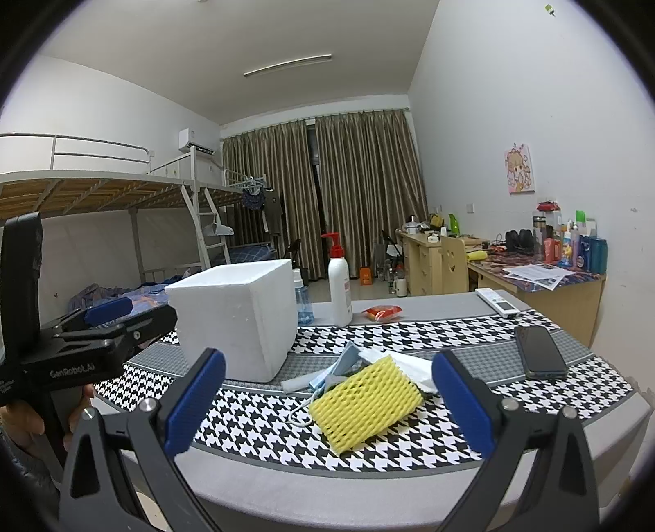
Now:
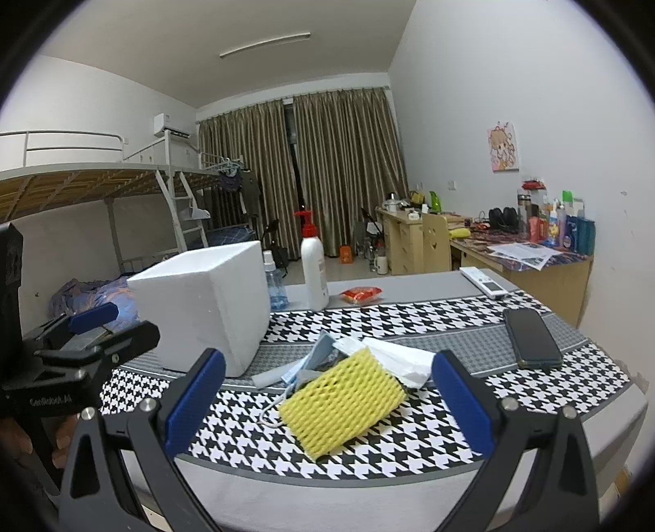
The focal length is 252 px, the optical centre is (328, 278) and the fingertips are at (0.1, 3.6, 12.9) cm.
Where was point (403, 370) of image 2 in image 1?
[421, 377]
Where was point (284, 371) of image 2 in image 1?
[312, 377]
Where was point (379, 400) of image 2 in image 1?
[399, 401]
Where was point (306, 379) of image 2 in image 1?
[334, 383]
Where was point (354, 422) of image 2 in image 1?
[376, 420]
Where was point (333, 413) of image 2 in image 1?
[357, 411]
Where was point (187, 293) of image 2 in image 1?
[227, 303]
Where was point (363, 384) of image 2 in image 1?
[385, 387]
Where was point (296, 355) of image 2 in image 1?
[322, 364]
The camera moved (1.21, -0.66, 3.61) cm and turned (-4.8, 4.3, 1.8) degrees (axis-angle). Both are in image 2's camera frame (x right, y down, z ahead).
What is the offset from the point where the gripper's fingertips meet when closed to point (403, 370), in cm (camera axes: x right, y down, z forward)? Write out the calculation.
Same point in image 1: (421, 377)
Lens distortion: too large to triangulate
Depth by eye ~ 24.8 cm
Right of the camera ~ 8.1 cm
Down from the camera ~ 9.8 cm
From the fingertips = (right, down, depth) - fingertips = (8.1, 9.8, 24.8) - (0.1, 3.6, 12.9) = (8.0, 6.2, 11.9) cm
Between the fingers? no
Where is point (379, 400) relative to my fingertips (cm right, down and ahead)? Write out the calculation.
Same point in image 1: (399, 401)
Lens distortion: too large to triangulate
Depth by eye ~ 21.0 cm
Right of the camera ~ 4.7 cm
Down from the camera ~ 11.2 cm
From the fingertips = (right, down, depth) - fingertips = (4.7, 11.2, 21.0) - (0.1, 3.6, 12.9) = (4.6, 7.6, 8.1) cm
Between the fingers? no
